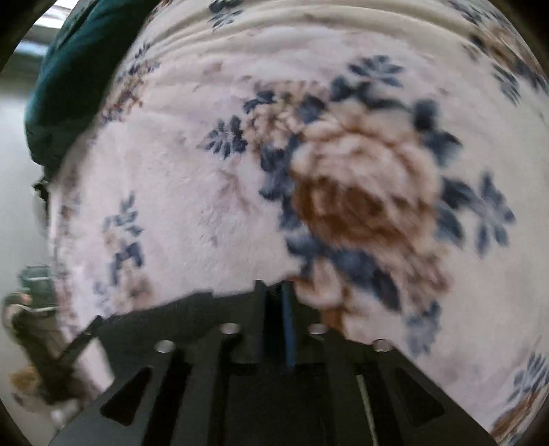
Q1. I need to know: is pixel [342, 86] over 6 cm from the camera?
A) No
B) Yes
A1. B

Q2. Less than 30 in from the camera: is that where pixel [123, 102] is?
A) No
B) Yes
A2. B

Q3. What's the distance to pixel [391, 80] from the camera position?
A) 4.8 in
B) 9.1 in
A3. A

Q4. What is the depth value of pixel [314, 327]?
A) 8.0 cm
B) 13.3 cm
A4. A

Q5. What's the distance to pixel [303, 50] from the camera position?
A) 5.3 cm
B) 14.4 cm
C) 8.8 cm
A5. B

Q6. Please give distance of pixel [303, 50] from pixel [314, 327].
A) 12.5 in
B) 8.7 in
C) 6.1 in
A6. B

